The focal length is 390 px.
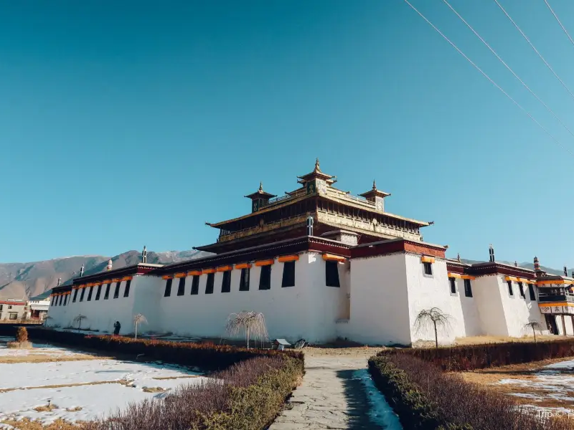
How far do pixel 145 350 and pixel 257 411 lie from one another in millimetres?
14608

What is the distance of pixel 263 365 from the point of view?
10246 mm

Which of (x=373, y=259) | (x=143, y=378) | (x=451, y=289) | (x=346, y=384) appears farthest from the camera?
(x=451, y=289)

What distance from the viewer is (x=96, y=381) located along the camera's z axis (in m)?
12.4

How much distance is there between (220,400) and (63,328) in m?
44.3

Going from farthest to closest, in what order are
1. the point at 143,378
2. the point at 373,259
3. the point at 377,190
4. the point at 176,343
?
the point at 377,190
the point at 373,259
the point at 176,343
the point at 143,378

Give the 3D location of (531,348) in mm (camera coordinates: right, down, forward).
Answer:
(11849, 6501, 18634)

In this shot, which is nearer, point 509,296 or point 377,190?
point 509,296

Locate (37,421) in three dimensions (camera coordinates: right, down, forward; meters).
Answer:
(-4.87, 4.05, 7.81)

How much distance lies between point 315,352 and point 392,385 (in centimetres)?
1023

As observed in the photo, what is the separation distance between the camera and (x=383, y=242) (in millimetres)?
21505

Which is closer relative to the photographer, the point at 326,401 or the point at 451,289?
the point at 326,401

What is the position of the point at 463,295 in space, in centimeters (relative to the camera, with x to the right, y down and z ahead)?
(1272, 582, 2777)

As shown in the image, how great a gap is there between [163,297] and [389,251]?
20.1 metres

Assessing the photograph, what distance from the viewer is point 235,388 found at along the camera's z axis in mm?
7107

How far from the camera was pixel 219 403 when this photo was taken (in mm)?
6318

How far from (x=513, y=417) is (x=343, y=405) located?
163 inches

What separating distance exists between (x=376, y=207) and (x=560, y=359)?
19632 mm

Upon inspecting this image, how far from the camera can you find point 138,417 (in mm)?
5408

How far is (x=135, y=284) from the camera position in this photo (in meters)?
32.2

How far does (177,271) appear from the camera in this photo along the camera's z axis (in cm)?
3171

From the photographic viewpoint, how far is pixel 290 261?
22657mm

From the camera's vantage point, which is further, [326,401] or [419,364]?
[419,364]
